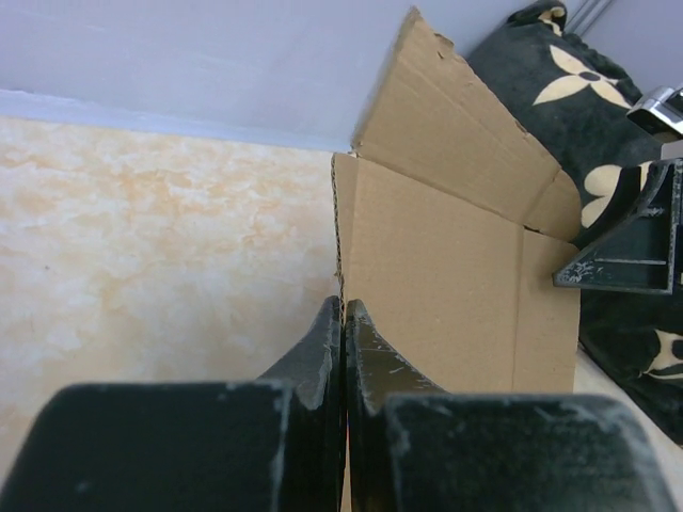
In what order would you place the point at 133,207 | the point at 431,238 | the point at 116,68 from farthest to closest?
the point at 116,68 > the point at 133,207 > the point at 431,238

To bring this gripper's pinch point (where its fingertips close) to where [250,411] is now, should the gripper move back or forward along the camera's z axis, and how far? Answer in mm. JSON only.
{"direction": "back", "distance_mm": 117}

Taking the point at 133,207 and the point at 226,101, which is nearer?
the point at 133,207

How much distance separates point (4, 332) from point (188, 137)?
1.021 ft

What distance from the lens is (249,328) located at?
37.3 cm

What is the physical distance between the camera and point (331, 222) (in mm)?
545

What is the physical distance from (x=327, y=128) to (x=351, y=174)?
0.529m

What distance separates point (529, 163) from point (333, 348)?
22.4 centimetres

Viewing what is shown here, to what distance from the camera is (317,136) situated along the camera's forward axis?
0.673 meters

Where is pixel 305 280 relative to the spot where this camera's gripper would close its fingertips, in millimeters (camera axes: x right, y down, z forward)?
(-45, 6, 301)

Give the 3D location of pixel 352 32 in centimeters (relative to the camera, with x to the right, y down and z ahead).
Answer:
(0.8, -30.1, 55.6)

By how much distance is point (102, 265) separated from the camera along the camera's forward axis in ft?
1.126

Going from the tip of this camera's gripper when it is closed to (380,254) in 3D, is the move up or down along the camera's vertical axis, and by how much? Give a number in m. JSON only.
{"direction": "up", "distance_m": 0.020}

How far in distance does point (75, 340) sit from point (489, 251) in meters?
0.294

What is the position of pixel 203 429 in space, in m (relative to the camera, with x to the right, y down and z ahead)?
(-0.011, 0.013, 0.032)

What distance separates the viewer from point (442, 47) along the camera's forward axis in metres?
0.172

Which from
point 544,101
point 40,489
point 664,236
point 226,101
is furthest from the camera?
point 544,101

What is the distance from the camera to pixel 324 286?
1.506 feet

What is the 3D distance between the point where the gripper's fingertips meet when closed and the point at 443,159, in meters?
0.108

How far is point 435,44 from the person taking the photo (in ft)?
0.555

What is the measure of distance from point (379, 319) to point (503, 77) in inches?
22.58

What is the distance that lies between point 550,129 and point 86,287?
588 millimetres

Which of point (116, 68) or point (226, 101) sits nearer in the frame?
point (116, 68)

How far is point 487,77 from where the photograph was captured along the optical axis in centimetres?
64.1

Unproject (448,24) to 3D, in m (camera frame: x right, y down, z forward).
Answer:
(0.155, -0.354, 0.628)

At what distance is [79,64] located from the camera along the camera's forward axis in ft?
1.396
